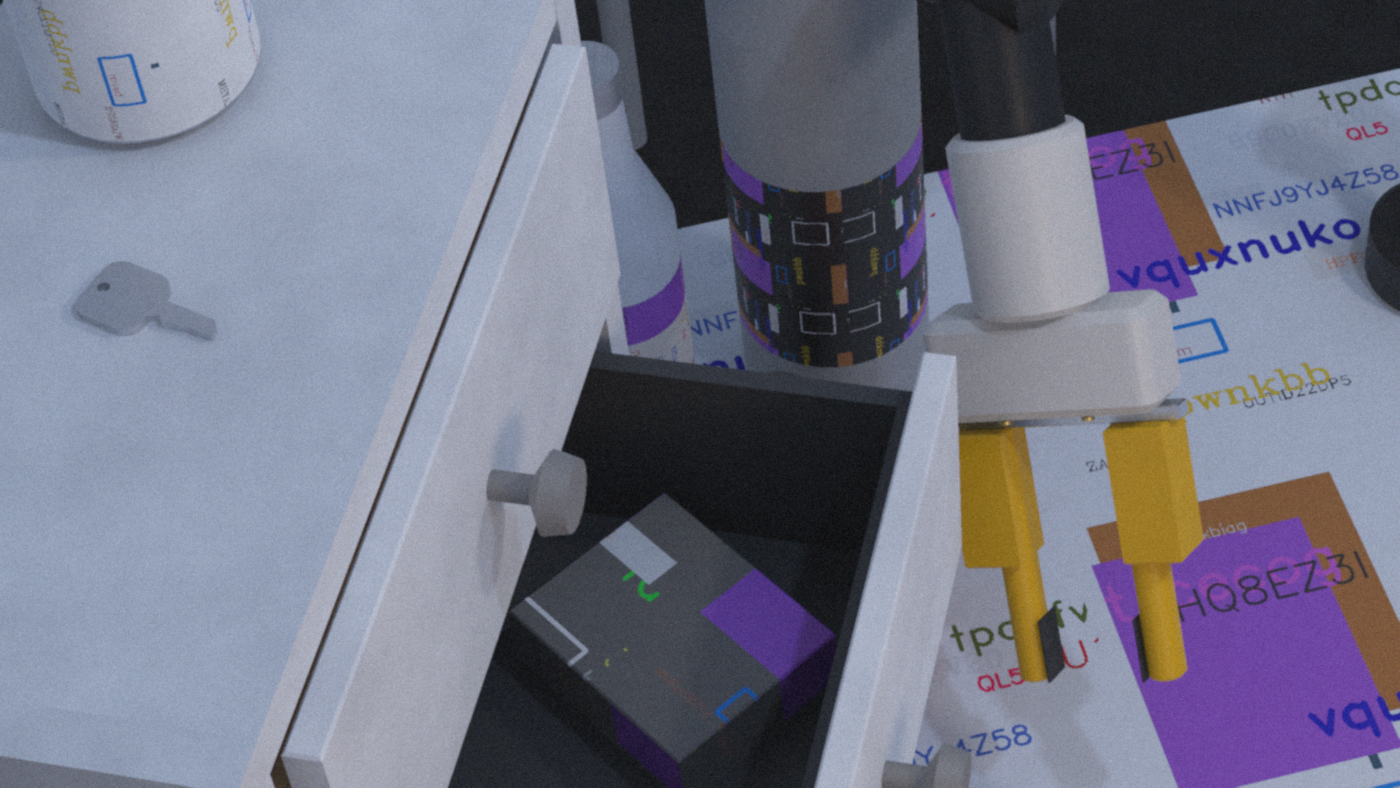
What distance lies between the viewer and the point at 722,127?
1.31 metres

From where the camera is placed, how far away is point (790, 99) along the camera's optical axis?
4.142 ft

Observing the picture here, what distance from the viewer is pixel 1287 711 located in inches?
51.16

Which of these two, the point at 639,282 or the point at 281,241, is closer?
the point at 281,241

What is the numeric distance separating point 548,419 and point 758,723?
0.16m

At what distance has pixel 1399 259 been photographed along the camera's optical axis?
4.633ft

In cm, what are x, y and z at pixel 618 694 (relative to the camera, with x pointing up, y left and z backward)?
(-10.9, 2.9, -110.8)

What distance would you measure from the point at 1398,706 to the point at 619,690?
37.5cm

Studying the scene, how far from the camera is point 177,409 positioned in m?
0.90

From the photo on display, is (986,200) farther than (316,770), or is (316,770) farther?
(986,200)

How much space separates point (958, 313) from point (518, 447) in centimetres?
25.2

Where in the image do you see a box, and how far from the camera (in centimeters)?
[675, 647], 111.9 centimeters

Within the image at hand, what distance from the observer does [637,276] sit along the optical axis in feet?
4.30

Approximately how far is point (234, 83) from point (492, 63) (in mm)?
82

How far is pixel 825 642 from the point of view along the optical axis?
3.661ft

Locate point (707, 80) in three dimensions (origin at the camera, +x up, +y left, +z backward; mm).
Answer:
(299, -7, -2922)

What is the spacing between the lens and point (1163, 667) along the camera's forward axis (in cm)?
118.5

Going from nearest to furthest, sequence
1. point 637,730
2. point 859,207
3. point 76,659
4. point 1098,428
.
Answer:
point 76,659
point 637,730
point 859,207
point 1098,428
